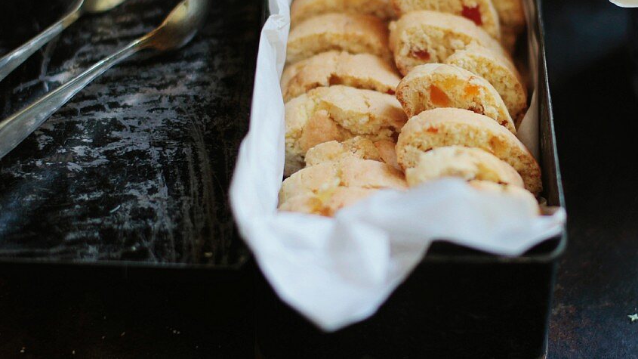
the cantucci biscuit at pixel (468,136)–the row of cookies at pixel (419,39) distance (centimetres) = 8.0
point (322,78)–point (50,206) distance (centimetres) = 13.9
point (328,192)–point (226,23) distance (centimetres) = 16.8
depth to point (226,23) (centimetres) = 66.5
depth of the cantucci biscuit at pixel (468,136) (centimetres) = 54.2
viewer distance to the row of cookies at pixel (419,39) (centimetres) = 60.6
